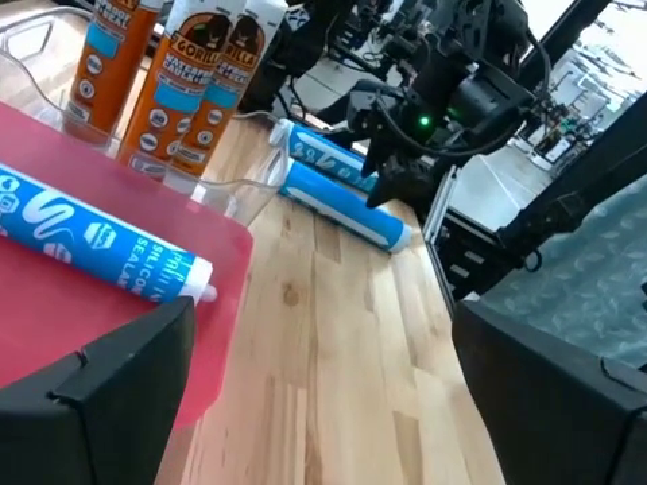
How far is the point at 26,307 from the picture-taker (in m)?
0.29

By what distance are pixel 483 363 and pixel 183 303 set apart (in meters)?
0.07

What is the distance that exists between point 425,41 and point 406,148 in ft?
0.40

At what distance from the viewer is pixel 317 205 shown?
625 millimetres

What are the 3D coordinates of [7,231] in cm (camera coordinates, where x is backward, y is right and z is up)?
(-29.9, -22.9, 0.8)

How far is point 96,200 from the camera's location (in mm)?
361

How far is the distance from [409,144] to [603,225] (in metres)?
2.52

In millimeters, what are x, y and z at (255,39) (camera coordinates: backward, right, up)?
(-396, -63, 185)

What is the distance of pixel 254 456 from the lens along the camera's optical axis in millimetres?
311

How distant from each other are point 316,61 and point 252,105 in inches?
5.14

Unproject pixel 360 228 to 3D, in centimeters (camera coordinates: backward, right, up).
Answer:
(-64.5, 5.3, 2.1)

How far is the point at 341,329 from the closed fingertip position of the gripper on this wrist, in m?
0.38

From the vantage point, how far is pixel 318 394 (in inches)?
15.40

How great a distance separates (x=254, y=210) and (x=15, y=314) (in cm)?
20.6

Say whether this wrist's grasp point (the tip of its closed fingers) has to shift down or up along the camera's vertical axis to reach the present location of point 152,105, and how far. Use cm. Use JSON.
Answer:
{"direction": "up", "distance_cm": 13.6}

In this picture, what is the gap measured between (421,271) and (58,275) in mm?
530

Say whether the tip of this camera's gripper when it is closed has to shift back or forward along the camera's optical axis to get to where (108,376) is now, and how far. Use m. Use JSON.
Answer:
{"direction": "back", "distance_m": 0.047}

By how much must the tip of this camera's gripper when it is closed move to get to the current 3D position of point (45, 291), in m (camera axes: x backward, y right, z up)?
(-0.196, -0.208, -0.016)

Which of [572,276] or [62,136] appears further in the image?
[572,276]

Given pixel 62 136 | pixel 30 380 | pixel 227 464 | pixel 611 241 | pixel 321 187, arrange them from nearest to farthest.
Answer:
pixel 30 380, pixel 227 464, pixel 62 136, pixel 321 187, pixel 611 241

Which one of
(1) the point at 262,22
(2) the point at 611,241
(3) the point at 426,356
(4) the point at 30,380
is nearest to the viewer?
(4) the point at 30,380

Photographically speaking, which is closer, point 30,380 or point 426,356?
point 30,380

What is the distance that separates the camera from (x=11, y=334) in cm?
27.1

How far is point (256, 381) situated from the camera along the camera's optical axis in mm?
362

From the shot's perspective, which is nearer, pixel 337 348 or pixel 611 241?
pixel 337 348

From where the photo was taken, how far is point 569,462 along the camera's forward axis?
0.07m

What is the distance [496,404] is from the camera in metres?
0.09
